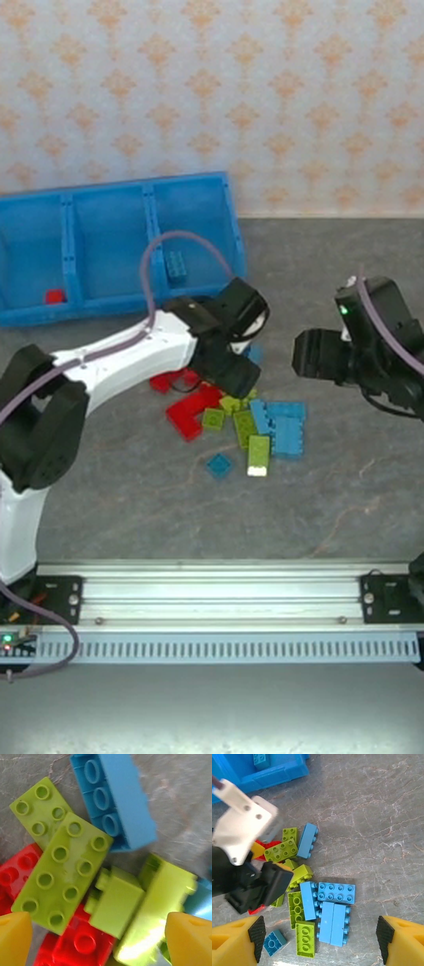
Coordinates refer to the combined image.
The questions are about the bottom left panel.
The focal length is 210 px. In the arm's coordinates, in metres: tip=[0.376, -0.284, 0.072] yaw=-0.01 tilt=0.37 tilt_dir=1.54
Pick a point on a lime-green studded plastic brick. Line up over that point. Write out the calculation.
Lime-green studded plastic brick: pixel (63, 874)
Spot straight below the gripper: (98, 900)
Error right in the image ≈ -0.019 m
Error up in the image ≈ 0.016 m
Image right, in the arm's axes = (cos(yaw), sin(yaw)) = (cos(-0.01), sin(-0.01)) = (1.000, -0.010)
Image up, in the arm's axes = (-sin(yaw), cos(yaw)) = (0.010, 1.000)
Move = error right * image right + error up * image up = -0.019 * (1.000, -0.010) + 0.016 * (0.010, 1.000) = (-0.019, 0.016) m
Goal = tip + move = (0.376, -0.284) + (-0.019, 0.016) = (0.357, -0.268) m
Distance to move = sqrt((-0.019)^2 + 0.016^2) = 0.025 m
Lined up before the move (within 0.02 m)? 0.025 >= 0.02, so no
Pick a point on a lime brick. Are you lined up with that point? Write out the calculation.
Lime brick: pixel (157, 901)
Spot straight below the gripper: (98, 900)
Error right in the image ≈ 0.033 m
Error up in the image ≈ 0.000 m
Image right, in the arm's axes = (cos(yaw), sin(yaw)) = (cos(-0.01), sin(-0.01)) = (1.000, -0.010)
Image up, in the arm's axes = (-sin(yaw), cos(yaw)) = (0.010, 1.000)
Move = error right * image right + error up * image up = 0.033 * (1.000, -0.010) + 0.000 * (0.010, 1.000) = (0.033, 0.000) m
Goal = tip + move = (0.376, -0.284) + (0.033, 0.000) = (0.409, -0.284) m
Distance to move = sqrt(0.033^2 + 0.000^2) = 0.033 m
Lined up (within 0.02 m)? 0.033 >= 0.02, so no
